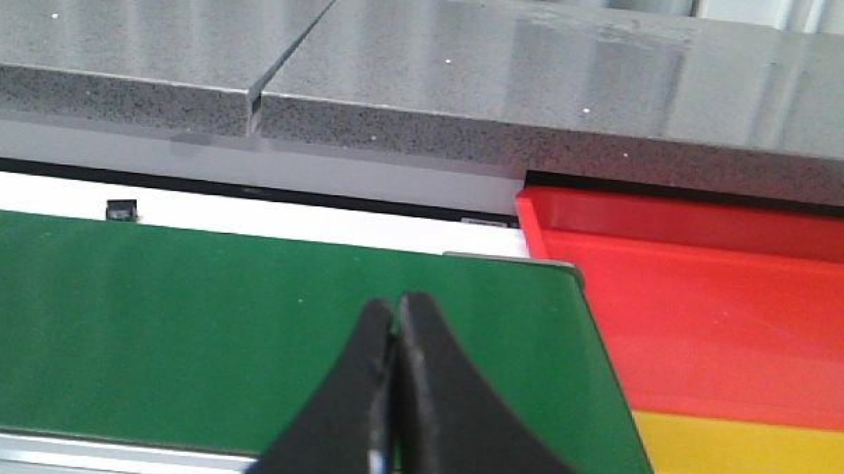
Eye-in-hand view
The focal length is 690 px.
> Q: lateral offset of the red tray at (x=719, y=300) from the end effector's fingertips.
Estimate: 226 mm right.
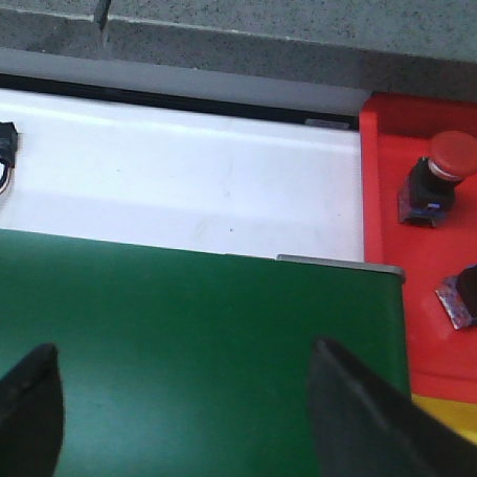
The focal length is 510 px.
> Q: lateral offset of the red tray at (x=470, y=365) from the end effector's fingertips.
Estimate: 192 mm right.
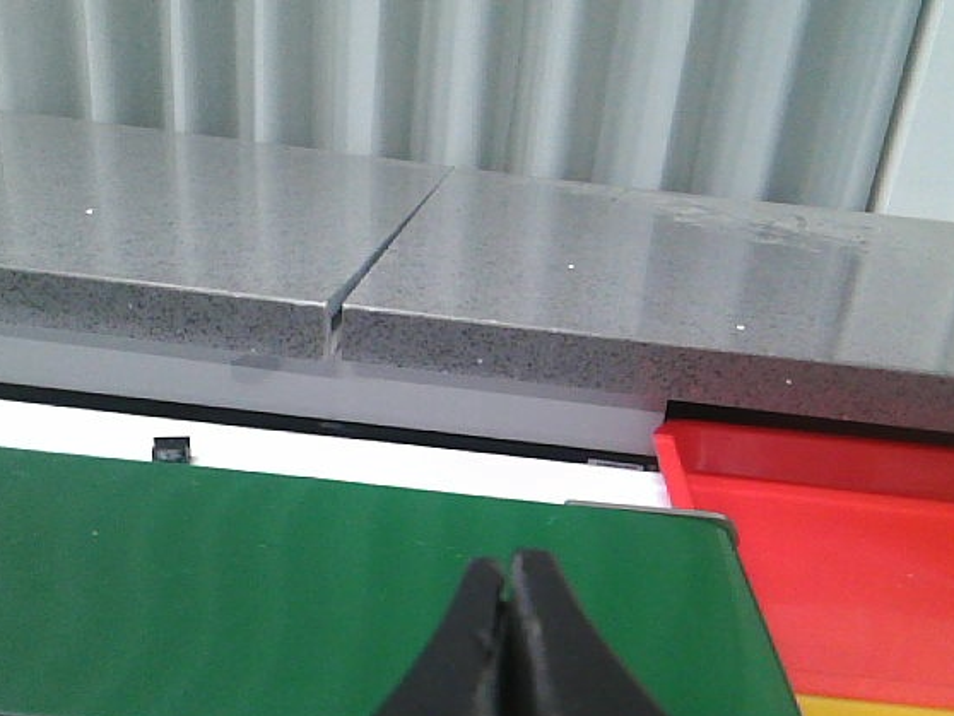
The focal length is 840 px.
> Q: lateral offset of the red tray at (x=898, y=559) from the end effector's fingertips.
Estimate: 223 mm right.
